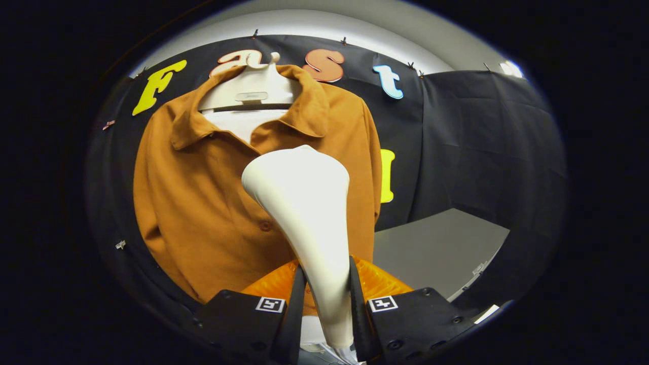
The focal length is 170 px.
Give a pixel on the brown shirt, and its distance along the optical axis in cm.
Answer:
(203, 203), 16.2 cm

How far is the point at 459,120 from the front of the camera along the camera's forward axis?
0.700m

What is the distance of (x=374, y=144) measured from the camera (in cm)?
26.0

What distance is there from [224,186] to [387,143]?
79.5 centimetres

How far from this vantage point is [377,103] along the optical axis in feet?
2.293

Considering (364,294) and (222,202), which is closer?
(364,294)

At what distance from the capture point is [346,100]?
0.744ft

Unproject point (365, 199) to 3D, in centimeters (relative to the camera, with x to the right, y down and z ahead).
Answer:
(5.7, 1.8, 24.8)

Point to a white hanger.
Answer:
(251, 88)

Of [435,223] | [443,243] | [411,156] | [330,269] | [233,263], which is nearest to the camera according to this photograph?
[330,269]

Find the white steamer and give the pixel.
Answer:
(304, 203)

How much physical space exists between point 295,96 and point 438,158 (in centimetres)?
100.5

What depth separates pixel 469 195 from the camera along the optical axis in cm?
72.5

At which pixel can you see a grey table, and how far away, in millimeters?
(436, 248), 338 millimeters

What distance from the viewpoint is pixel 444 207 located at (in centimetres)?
87.3

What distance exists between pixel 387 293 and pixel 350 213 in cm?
16.9

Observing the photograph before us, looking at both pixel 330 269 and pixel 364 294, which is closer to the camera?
pixel 364 294

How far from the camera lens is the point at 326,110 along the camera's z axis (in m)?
0.202

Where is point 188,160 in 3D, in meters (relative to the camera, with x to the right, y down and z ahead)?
(-0.182, -0.043, 0.155)

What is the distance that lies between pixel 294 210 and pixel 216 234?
0.446ft

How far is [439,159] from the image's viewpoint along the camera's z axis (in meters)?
0.859
